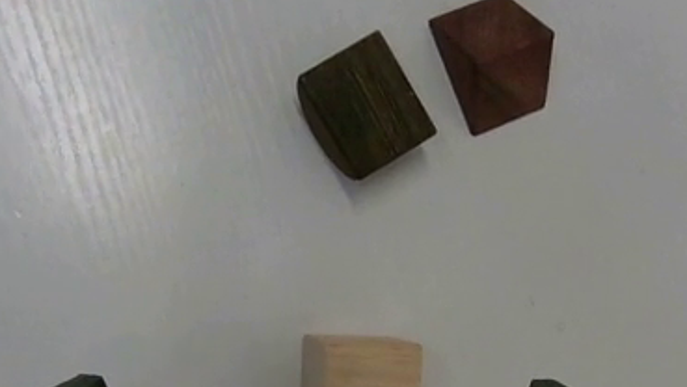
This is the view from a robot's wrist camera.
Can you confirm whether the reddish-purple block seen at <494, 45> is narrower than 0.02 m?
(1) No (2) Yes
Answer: 1
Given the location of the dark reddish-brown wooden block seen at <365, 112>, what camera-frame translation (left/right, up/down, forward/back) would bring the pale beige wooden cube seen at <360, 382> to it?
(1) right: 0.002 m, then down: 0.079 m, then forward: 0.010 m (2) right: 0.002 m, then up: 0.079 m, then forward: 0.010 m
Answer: 2
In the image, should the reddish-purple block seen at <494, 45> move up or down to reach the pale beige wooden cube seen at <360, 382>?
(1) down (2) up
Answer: 1
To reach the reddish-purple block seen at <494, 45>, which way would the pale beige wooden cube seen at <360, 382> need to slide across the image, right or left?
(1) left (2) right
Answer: 2
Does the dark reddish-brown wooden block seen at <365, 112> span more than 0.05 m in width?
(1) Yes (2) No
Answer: 2
